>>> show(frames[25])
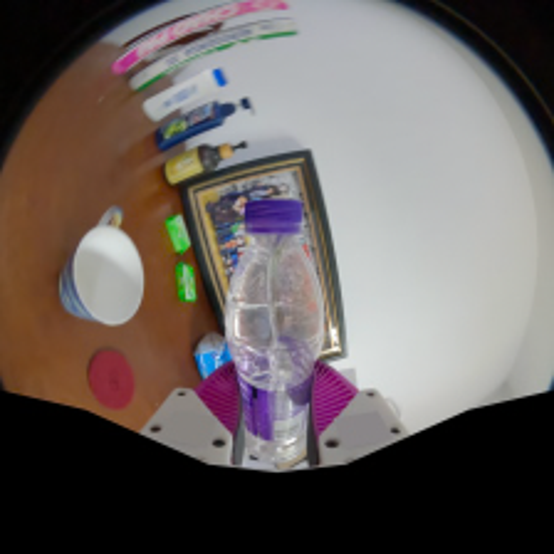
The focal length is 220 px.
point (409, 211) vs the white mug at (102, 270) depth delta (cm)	35.9
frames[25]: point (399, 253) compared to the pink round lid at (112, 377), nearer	pink round lid at (112, 377)
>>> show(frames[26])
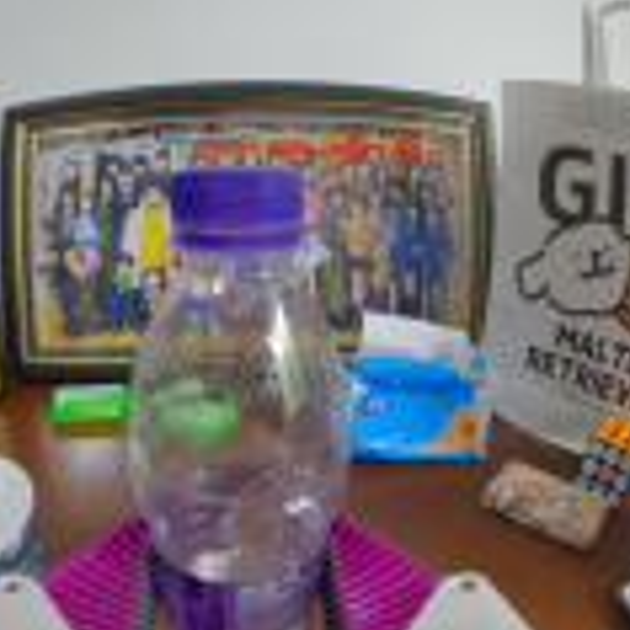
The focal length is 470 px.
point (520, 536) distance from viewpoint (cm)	29.8
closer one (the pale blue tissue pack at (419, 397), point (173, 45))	pale blue tissue pack at (419, 397)
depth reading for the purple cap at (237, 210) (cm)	8.8
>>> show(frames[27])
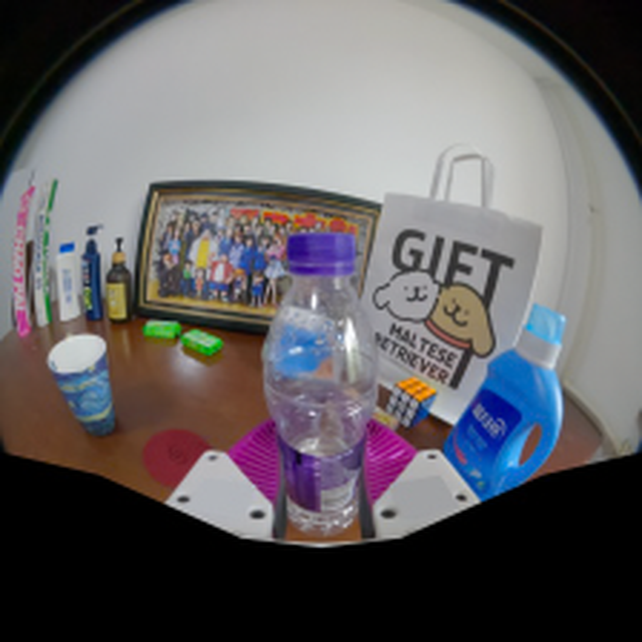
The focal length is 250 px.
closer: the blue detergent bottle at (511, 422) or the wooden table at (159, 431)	blue detergent bottle
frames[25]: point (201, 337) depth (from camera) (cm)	48.3
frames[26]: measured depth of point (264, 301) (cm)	9.3
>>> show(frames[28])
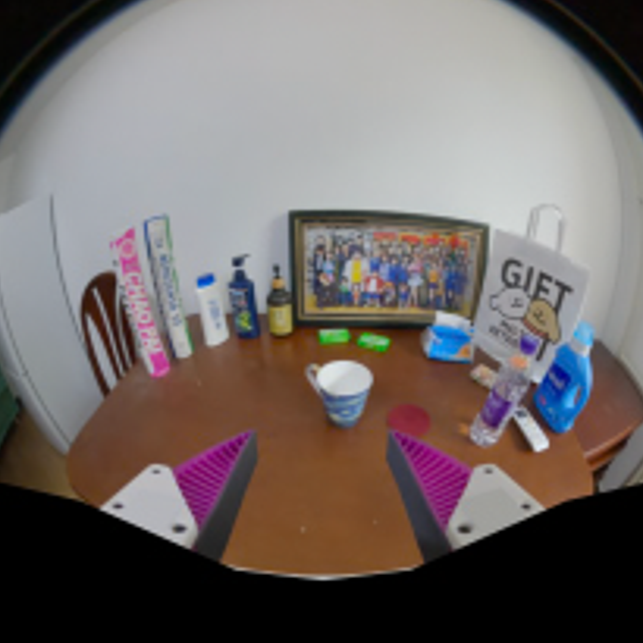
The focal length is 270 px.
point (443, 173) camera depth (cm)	68.5
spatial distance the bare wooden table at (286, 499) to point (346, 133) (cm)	89.1
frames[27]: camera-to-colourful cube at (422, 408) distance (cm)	34.4
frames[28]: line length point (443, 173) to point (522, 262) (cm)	35.9
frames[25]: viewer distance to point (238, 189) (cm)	49.7
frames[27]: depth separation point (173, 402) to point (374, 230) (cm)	25.8
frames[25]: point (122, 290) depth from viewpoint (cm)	19.2
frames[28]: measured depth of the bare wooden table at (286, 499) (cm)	35.9
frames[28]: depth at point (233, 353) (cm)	71.8
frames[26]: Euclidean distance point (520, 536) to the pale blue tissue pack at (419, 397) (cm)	15.3
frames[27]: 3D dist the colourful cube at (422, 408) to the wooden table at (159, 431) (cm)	37.4
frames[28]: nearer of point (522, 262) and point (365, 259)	point (522, 262)
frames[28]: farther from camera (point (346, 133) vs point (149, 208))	point (149, 208)
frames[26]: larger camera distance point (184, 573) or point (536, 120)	point (536, 120)
